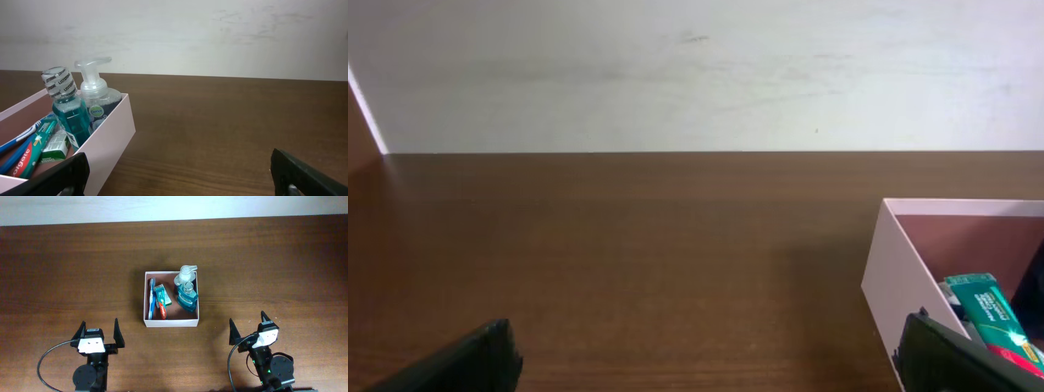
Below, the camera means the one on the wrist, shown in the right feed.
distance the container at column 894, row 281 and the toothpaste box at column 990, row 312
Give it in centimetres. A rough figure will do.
Around 6 cm
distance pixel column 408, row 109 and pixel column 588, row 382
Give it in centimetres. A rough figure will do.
Around 57 cm
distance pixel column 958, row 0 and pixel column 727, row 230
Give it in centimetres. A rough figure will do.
Around 44 cm
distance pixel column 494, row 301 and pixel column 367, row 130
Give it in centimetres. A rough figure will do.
Around 47 cm
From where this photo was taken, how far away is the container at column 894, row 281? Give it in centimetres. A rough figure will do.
Around 28 cm
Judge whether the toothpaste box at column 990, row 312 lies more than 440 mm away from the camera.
Nope
